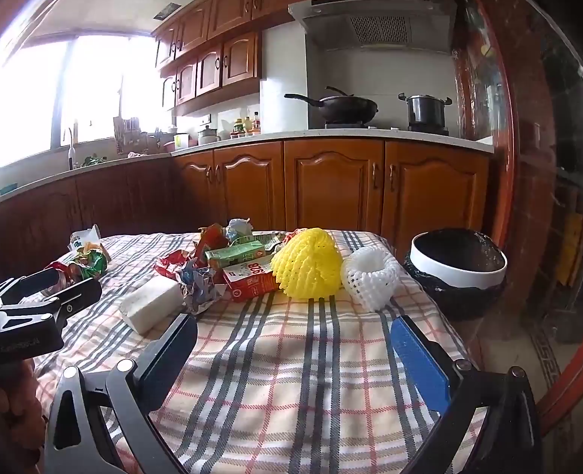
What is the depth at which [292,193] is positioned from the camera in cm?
106.7

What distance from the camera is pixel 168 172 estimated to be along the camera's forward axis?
137.3 centimetres

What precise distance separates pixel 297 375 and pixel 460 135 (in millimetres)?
1576

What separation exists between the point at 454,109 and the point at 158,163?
6.391 ft

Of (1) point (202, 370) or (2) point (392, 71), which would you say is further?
(2) point (392, 71)

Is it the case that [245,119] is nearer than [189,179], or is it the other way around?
[189,179]

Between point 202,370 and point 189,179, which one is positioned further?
point 189,179

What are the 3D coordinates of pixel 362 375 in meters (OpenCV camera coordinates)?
(0.060, 0.116, 0.162)

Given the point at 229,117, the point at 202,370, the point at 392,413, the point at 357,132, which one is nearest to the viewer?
the point at 392,413

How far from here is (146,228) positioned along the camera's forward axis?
4.170 ft

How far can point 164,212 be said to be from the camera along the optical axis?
54.65 inches

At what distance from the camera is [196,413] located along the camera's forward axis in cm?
12.1

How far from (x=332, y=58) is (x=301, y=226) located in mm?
1210

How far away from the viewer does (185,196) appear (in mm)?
1388

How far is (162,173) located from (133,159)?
0.248m

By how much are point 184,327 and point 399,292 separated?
0.871 feet

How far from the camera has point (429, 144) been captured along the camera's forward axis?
0.741 m

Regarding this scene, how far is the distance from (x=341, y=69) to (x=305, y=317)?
161.4 cm

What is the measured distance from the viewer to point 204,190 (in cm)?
130.3

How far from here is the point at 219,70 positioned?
1277 mm

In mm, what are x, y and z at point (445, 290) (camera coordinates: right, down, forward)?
(236, 79, 290)

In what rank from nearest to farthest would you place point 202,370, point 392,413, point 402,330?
point 402,330 < point 392,413 < point 202,370

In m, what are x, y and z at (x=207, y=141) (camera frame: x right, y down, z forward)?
(-0.675, -0.778, 1.659)
